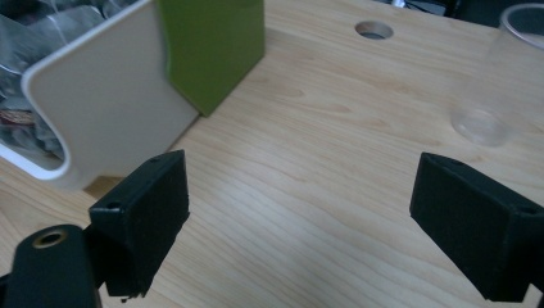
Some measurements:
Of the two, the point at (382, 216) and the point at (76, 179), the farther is the point at (382, 216).
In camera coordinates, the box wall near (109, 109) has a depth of 7 inches.
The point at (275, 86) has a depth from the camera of 12 inches.
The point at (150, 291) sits 7 inches from the camera.
